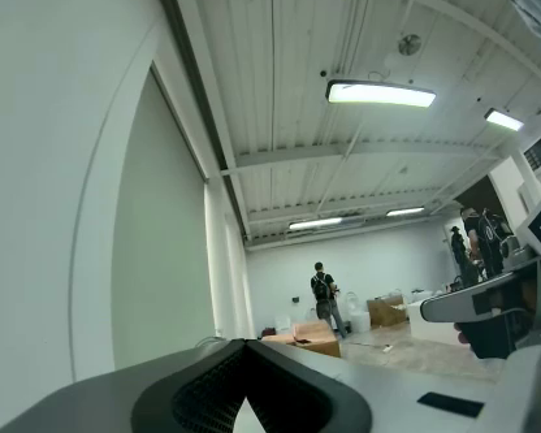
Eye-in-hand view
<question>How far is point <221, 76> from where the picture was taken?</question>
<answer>roughly 1.56 meters</answer>
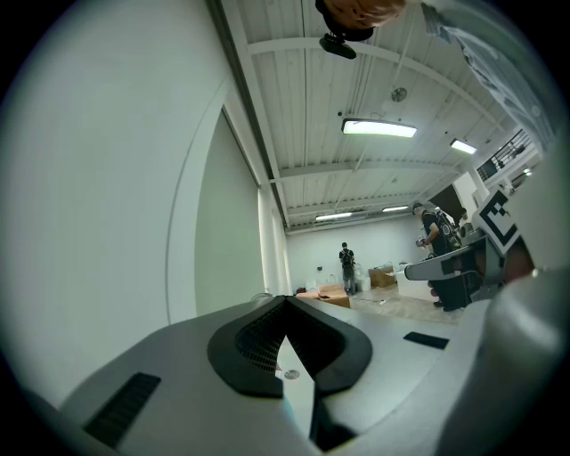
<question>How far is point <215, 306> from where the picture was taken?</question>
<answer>roughly 0.62 meters</answer>
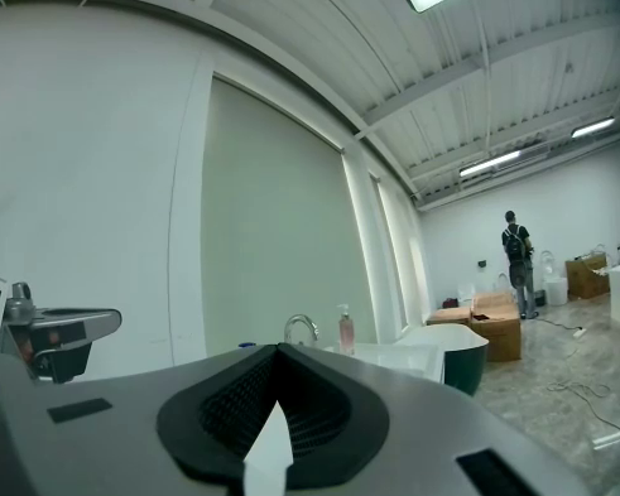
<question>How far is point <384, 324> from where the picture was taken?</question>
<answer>roughly 1.66 meters</answer>
